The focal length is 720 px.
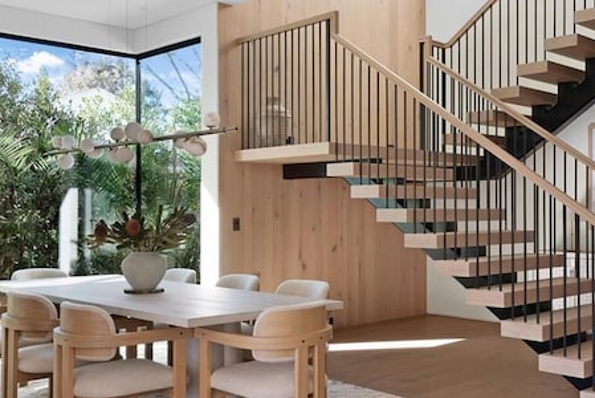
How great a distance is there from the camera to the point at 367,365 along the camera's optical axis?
5725mm

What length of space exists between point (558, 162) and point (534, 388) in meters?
3.08

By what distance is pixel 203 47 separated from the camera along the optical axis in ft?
22.8

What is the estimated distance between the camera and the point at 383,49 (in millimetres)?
8317

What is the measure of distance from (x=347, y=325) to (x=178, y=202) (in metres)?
2.24

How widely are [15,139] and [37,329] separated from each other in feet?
11.1

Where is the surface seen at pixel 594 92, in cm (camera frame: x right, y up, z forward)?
(271, 98, 640)

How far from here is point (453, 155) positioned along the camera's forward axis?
5863mm

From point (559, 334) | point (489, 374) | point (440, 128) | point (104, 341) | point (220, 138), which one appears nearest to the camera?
point (104, 341)

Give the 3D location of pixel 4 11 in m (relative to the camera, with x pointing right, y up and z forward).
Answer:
(-2.71, 1.74, 6.82)

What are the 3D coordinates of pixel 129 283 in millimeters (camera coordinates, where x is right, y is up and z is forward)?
(-1053, -529, 4549)

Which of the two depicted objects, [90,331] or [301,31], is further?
[301,31]

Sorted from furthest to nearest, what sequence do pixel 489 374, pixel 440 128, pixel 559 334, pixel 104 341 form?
pixel 440 128 > pixel 489 374 > pixel 559 334 > pixel 104 341

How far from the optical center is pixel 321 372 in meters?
3.52

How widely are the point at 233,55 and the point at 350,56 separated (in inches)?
58.8

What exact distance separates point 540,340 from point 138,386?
2363mm

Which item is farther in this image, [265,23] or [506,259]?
[265,23]

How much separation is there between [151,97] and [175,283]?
3.02m

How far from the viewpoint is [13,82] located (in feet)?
22.6

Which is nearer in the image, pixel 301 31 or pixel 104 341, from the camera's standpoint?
pixel 104 341

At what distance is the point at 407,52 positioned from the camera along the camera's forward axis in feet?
28.0

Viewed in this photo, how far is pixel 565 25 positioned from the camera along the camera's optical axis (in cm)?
706

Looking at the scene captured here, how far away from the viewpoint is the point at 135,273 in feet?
14.8
